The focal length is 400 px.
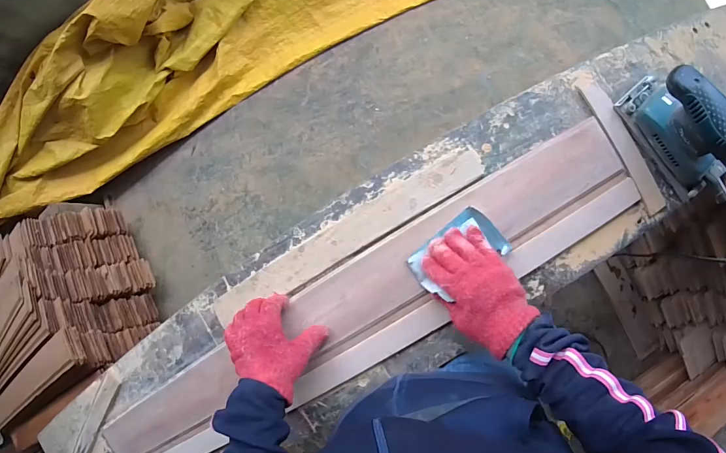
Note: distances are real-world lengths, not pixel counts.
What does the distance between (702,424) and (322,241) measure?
116.5 cm

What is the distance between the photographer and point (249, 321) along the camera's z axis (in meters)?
0.48

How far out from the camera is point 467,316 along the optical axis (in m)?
0.45

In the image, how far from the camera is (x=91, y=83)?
1.10 metres

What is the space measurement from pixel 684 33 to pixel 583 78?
0.865ft

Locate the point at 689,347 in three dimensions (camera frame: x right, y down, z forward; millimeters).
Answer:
(928, 325, 831)

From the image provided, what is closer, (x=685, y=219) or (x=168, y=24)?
(x=685, y=219)

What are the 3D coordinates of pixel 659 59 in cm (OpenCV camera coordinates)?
(46.5, -29.4, 48.4)

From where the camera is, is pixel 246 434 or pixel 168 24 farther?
pixel 168 24

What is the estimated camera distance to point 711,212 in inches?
23.19

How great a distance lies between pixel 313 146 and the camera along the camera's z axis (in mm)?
1301

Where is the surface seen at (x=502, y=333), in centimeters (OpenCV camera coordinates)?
(15.6, 12.0, 42.2)

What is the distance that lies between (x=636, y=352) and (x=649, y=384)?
0.460 ft

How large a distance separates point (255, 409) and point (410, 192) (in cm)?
33.0

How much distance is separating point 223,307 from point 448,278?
1.075 ft

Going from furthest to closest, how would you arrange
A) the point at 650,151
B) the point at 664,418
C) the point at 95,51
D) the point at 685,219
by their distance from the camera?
1. the point at 95,51
2. the point at 685,219
3. the point at 650,151
4. the point at 664,418

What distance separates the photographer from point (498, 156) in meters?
0.52

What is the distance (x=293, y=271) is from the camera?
54.5 centimetres

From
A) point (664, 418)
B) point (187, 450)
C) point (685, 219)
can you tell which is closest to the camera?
point (664, 418)

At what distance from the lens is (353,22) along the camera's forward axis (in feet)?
4.27

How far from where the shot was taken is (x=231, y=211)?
4.378ft

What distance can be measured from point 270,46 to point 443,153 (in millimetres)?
1087

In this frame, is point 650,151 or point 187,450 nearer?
point 650,151
